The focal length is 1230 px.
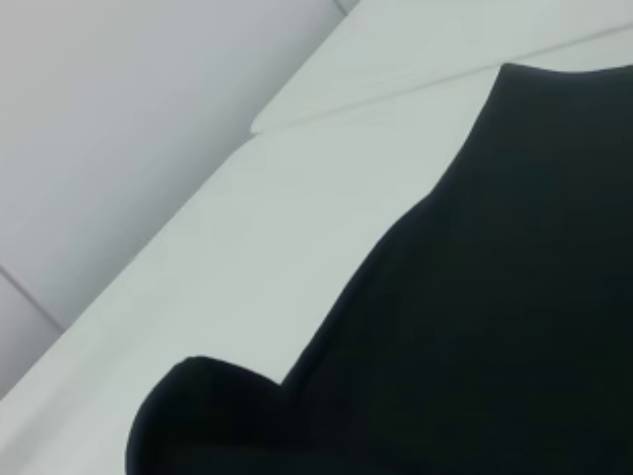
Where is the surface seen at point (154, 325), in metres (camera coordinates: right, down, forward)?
(-0.108, 0.059, 0.826)

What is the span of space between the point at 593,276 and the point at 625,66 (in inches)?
7.02

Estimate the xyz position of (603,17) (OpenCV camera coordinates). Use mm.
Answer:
(165, -127, 720)

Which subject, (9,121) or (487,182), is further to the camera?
(9,121)

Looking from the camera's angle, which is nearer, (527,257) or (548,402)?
(548,402)

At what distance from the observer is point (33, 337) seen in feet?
3.32

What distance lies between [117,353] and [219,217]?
0.14 m

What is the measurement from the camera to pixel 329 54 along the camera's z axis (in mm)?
1064

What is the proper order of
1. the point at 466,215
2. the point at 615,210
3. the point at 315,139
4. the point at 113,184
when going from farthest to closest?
1. the point at 113,184
2. the point at 315,139
3. the point at 466,215
4. the point at 615,210

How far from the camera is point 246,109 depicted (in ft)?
3.61

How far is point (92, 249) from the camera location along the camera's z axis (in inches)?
40.70

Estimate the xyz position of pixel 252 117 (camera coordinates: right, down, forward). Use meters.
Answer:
(-0.057, -0.107, 1.103)

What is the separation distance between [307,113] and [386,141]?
0.18 m

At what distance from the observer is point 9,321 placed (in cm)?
99.9

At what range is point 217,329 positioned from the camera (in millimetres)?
742

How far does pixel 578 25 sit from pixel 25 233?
0.49m

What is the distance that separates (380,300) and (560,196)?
0.327ft

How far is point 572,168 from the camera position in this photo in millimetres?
571

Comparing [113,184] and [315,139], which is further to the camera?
[113,184]

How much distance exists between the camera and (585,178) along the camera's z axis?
55.8 cm

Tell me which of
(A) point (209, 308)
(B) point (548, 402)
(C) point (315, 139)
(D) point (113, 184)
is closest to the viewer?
(B) point (548, 402)

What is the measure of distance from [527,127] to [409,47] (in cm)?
30.7

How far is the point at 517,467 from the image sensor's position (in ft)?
1.41
